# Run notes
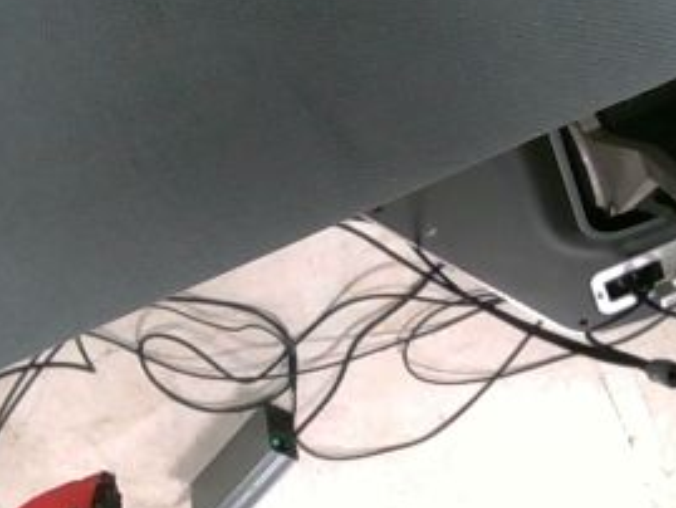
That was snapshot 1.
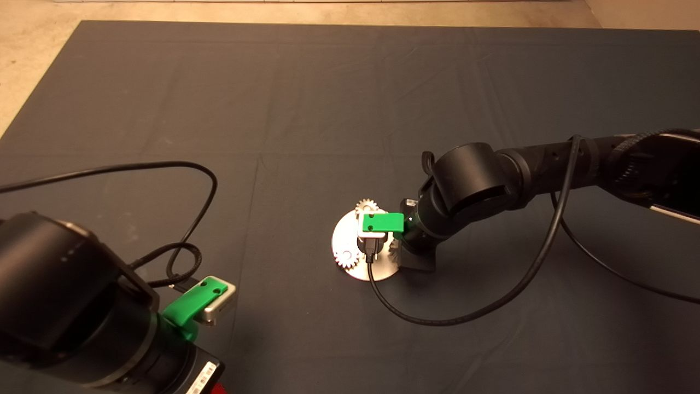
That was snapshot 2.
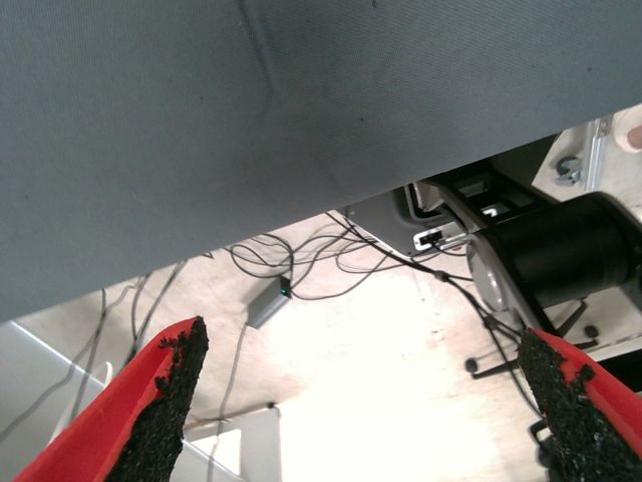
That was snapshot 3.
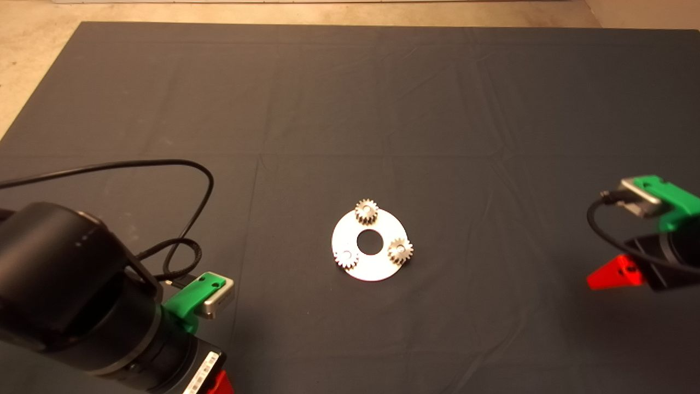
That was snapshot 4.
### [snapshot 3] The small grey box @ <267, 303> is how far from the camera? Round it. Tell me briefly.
Its depth is about 1.4 meters.

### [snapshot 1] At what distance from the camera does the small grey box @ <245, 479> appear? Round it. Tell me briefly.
It's about 1.4 meters away.

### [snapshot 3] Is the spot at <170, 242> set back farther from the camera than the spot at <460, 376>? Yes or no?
No

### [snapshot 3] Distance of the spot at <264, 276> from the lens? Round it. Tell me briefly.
1.4 meters.

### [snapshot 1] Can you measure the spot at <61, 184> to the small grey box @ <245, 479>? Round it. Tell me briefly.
Looks like 1.2 meters.

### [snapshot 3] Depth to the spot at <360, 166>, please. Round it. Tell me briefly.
The depth is 0.2 meters.

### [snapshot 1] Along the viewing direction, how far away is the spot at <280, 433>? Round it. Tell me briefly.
Estimated at 1.4 meters.

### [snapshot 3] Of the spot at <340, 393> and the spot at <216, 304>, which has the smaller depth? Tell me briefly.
That's the spot at <216, 304>.

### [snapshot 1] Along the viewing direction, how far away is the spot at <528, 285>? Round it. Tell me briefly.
The spot at <528, 285> sits about 0.9 meters away.

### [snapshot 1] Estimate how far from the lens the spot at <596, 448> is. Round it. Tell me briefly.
Roughly 1.5 meters.

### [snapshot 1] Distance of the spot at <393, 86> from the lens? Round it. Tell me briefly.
0.2 meters or so.

